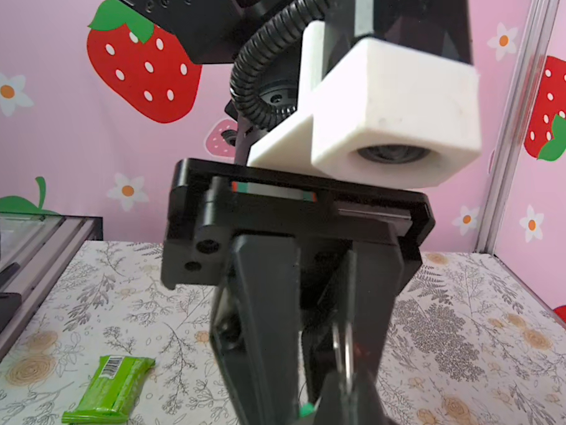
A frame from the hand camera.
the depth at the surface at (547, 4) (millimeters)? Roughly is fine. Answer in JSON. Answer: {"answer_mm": 651}
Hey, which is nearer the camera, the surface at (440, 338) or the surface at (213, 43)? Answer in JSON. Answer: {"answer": "surface at (213, 43)"}
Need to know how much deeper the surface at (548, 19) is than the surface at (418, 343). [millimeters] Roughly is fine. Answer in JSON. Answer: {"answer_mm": 112}
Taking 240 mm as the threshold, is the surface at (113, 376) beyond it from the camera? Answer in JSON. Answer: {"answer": true}
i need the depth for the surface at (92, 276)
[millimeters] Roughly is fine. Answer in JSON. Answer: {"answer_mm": 627}
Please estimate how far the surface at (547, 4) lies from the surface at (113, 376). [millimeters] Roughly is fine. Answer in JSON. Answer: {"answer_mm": 826}
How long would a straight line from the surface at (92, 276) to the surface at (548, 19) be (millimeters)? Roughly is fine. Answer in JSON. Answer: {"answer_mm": 833}
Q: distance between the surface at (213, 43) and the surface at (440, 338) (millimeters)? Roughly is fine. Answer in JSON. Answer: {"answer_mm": 494}
